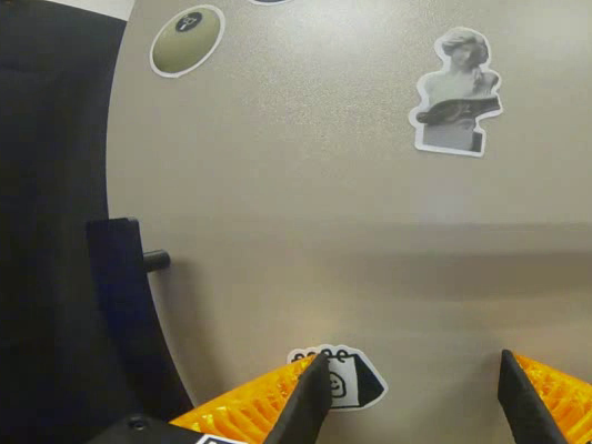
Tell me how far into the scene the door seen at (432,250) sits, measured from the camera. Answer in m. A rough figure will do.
0.12 metres.
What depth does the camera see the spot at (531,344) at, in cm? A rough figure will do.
11 centimetres.
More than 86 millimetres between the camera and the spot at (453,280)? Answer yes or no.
Yes.
